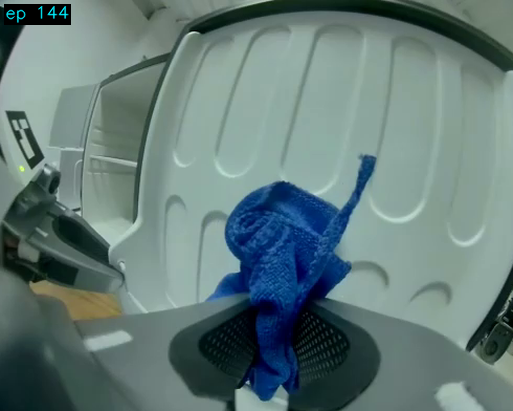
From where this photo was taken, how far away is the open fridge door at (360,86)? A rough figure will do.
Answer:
Roughly 0.08 m from the viewpoint.
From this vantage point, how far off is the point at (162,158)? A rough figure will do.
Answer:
It's roughly 0.16 m from the lens.
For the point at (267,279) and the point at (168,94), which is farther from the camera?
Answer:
The point at (168,94) is farther.
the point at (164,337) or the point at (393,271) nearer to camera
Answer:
The nearer one is the point at (164,337).
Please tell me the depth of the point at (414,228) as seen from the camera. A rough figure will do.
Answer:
Roughly 0.07 m.
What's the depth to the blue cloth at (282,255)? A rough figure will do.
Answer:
It's roughly 0.08 m from the lens.
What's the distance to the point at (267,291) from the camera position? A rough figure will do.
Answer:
I'd estimate 0.08 m.
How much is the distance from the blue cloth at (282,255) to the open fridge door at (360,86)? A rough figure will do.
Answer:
0.12 m
